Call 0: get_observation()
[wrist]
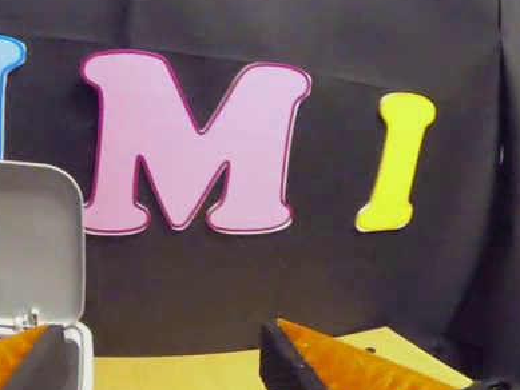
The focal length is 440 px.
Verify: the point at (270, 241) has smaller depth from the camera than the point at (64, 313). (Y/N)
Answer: N
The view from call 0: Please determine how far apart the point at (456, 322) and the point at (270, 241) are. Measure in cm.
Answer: 71.5 cm
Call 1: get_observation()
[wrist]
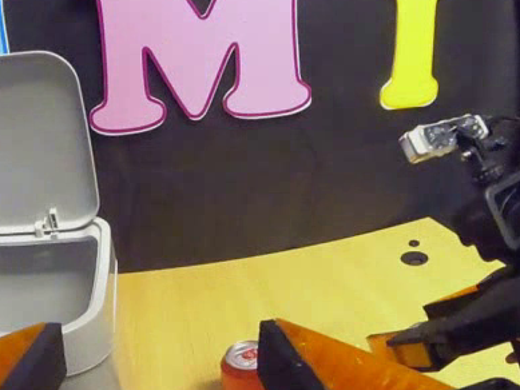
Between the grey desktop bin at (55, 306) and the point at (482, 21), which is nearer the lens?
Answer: the grey desktop bin at (55, 306)
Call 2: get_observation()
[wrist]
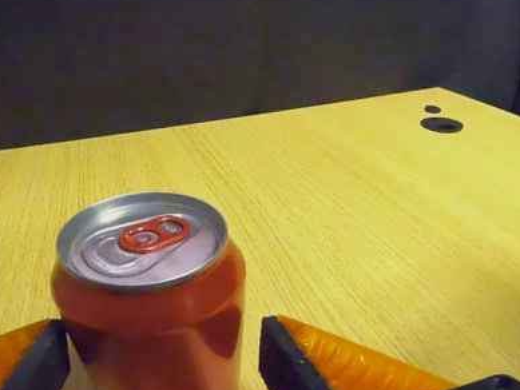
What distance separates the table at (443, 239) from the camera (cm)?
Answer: 32.0 cm
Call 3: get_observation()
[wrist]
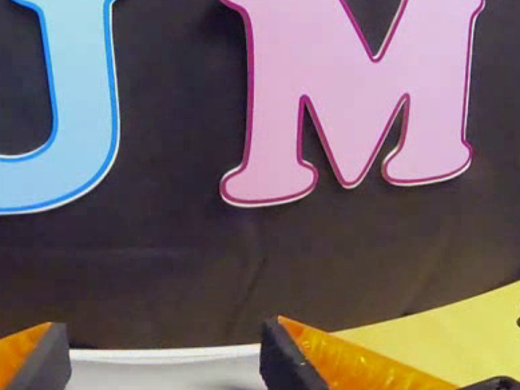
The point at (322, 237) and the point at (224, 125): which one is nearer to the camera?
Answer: the point at (224, 125)
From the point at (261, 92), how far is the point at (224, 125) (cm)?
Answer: 5.7 cm
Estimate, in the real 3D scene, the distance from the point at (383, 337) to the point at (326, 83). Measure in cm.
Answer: 50.8 cm
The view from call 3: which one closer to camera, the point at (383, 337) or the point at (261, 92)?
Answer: the point at (261, 92)
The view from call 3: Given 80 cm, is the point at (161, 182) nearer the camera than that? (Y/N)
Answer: Y
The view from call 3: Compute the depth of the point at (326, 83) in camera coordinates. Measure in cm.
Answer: 45.9 cm
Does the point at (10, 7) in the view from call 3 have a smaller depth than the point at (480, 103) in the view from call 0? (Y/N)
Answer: Y
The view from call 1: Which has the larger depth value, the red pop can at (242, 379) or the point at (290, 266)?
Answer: the point at (290, 266)
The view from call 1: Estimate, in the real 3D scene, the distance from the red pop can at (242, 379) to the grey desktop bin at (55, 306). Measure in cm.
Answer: 23.6 cm
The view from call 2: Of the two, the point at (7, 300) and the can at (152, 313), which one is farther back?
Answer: the point at (7, 300)
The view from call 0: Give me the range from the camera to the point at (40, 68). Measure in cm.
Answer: 50.5 cm
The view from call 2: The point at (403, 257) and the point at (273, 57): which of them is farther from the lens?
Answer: the point at (273, 57)
